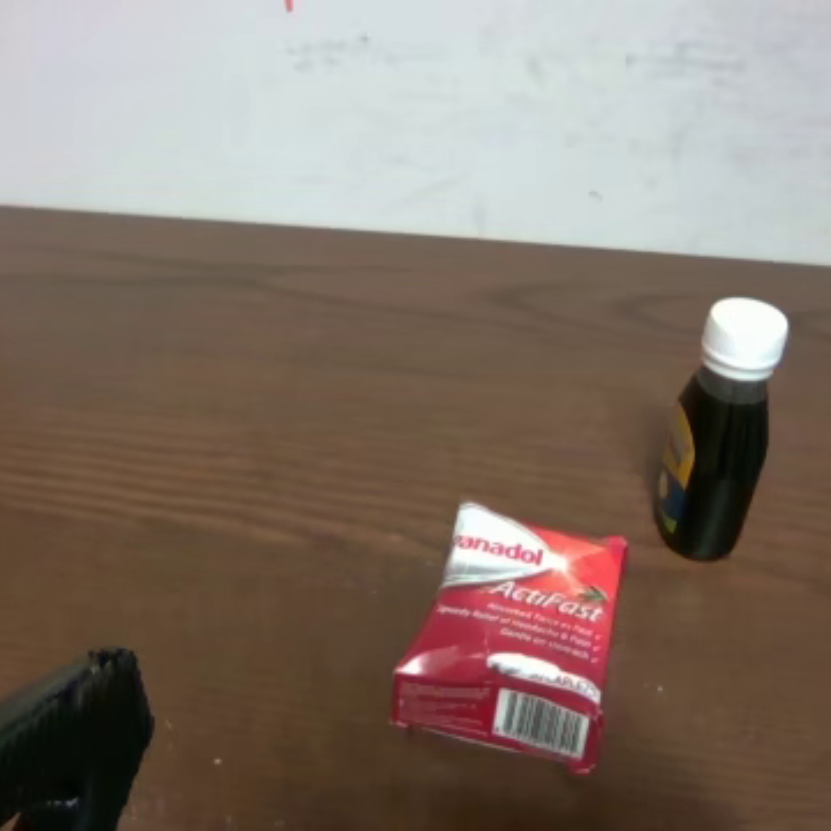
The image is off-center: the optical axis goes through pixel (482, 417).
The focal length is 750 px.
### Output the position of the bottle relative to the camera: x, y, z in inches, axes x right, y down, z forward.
3.6, 0.7, 11.6

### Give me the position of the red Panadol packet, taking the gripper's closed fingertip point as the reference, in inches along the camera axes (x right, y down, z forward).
0.3, 1.9, 5.7

